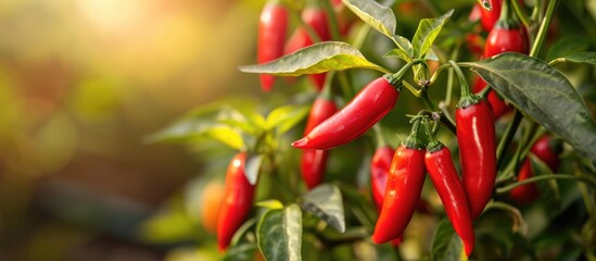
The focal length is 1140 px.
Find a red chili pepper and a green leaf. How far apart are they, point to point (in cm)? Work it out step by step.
Red chili pepper: at (477, 149), depth ≈ 54.8 cm
Green leaf: at (315, 61), depth ≈ 56.6 cm
Offset in the image plane ≈ 8.9 cm
Depth offset = 56.6 − 54.8 = 1.8 cm
Distance = √(offset in the image plane² + depth offset²) = √(8.9² + 1.8²) = 9.1 cm
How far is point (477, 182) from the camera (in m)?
0.553
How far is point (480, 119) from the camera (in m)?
0.545
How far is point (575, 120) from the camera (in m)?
0.503
